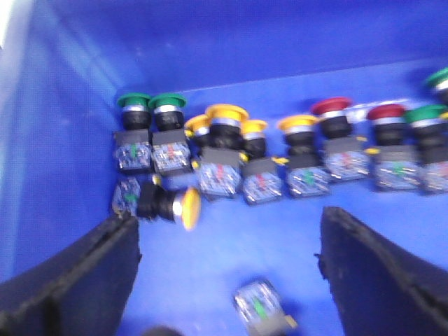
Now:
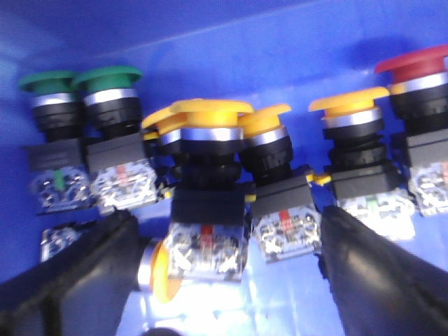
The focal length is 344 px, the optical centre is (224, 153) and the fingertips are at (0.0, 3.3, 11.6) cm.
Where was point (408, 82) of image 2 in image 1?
[327, 113]
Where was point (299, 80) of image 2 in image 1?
[271, 116]
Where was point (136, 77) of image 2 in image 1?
[182, 102]
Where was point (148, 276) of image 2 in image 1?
[180, 210]
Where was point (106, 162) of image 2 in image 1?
[162, 141]
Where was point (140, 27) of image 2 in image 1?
[189, 79]
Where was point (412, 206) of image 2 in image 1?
[328, 176]
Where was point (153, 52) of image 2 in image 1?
[191, 95]
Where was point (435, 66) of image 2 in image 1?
[339, 106]
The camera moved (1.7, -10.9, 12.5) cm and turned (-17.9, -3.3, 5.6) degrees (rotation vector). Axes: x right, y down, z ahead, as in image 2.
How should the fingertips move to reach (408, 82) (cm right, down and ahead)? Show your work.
In image 1: (327, 113)
Lens distortion: small
Without the rotation = (327, 113) rotated by (17.9, 3.3, -5.6) degrees = (350, -19)
Parallax in y = -19 - 82 = -101 px
Pixels from centre = -19 - 153 = -172 px
Depth = (focal length * move down - pixels from centre * move ahead) / parallax = (344 * (-10.9) - (-172) * 12.5) / (-101) = (-3749.6 - (-2150)) / (-101) = -1599.6 / (-101) = 15.8 cm
Right of the camera ≈ 8.3 cm
Down from the camera ≈ -3.2 cm
Offset = (right, down, depth) - fingertips = (8.3, -3.2, 15.8) - (0.0, 3.3, 11.6) = (8.3, -6.5, 4.2) cm
Between the fingers? no
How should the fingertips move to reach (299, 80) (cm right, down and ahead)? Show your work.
In image 1: (271, 116)
Lens distortion: small
Without the rotation = (271, 116) rotated by (17.9, 3.3, -5.6) degrees = (287, -7)
Parallax in y = -7 - 80 = -87 px
Pixels from centre = -7 - 153 = -160 px
Depth = (focal length * move down - pixels from centre * move ahead) / parallax = (344 * (-10.9) - (-160) * 12.5) / (-87) = (-3749.6 - (-2000)) / (-87) = -1749.6 / (-87) = 20.1 cm
Right of the camera = (x - centre x) * depth / focal length = (299 - 224) * 20.1 / 344 = 4.4 cm
Down from the camera = (y - centre y) * depth / focal length = (80 - 153) * 20.1 / 344 = -4.3 cm
Offset = (right, down, depth) - fingertips = (4.4, -4.3, 20.1) - (0.0, 3.3, 11.6) = (4.4, -7.6, 8.5) cm
Between the fingers? no
